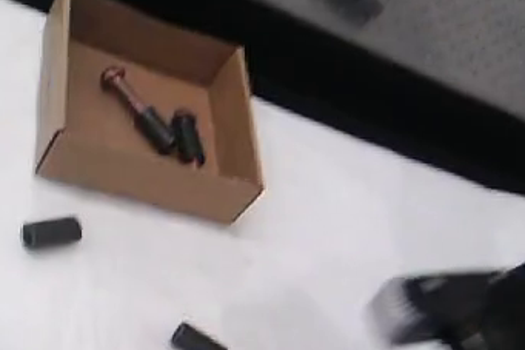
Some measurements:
What is the depth value of the cardboard box?
(A) 23.8 centimetres
(B) 11.6 centimetres
(C) 49.0 centimetres
Answer: (C)
Test: the cardboard box width greater than 9 centimetres?
(A) Yes
(B) No
Answer: (A)
distance camera the sleeved bolt
(A) 111.7 centimetres
(B) 55.8 centimetres
Answer: (B)
